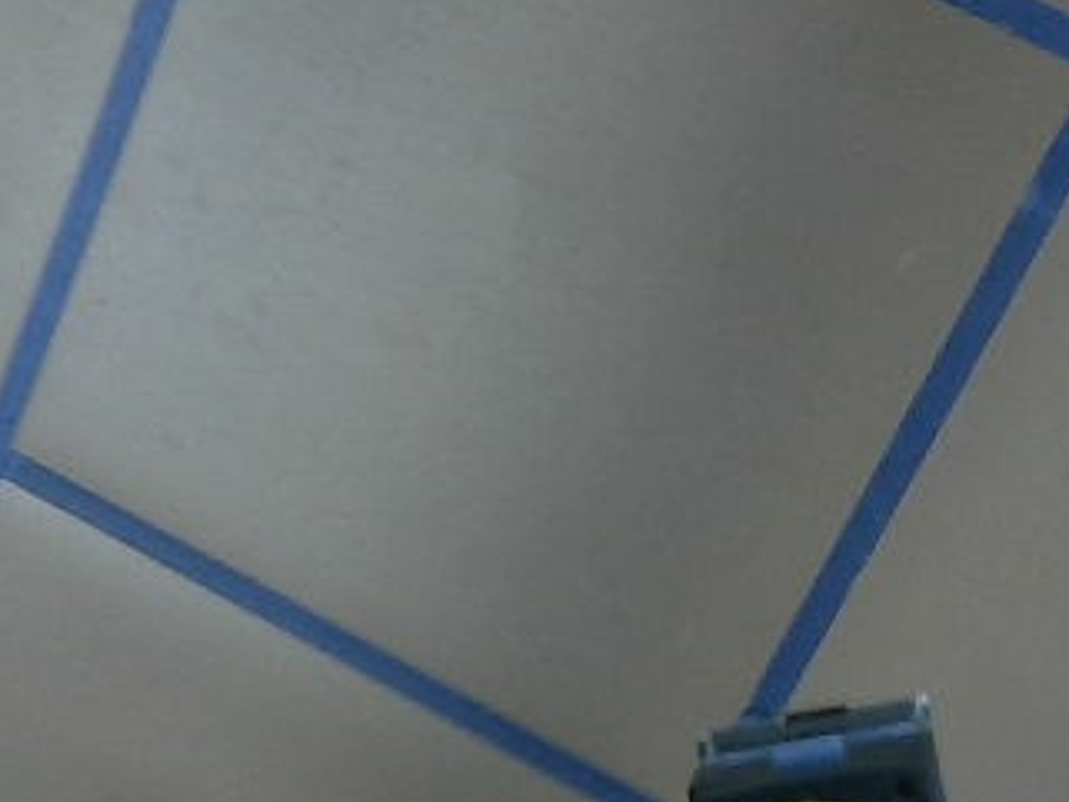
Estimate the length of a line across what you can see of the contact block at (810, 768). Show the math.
True span ~ 3.1 cm
Edges: (694, 768), (940, 768)
Span in the image = 940 - 694 = 246 px
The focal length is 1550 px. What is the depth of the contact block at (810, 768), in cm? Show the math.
Depth = focal length * true span / span in the image = 1550 * 3.1 / 246 = 19.5 cm
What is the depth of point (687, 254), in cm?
41.0
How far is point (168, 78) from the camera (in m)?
0.429
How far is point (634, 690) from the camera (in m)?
0.439
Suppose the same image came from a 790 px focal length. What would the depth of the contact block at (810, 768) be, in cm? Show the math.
Depth = focal length * true span / span in the image = 790 * 3.1 / 246 = 10.0 cm
